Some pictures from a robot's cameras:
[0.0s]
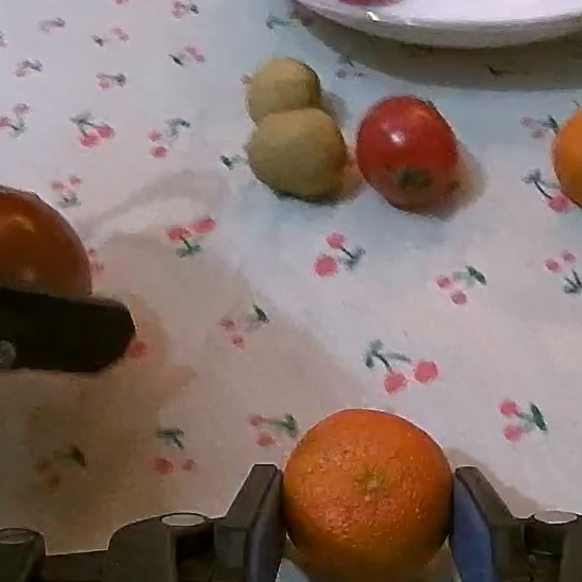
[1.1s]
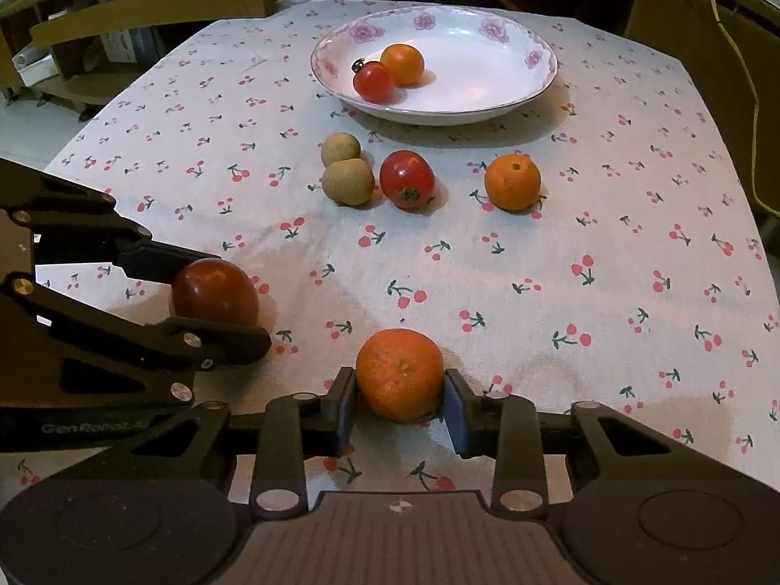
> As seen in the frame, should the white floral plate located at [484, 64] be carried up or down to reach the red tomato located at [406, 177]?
Down
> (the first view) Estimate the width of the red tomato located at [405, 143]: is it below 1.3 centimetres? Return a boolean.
False
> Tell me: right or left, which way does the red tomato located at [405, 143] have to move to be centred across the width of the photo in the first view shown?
Left
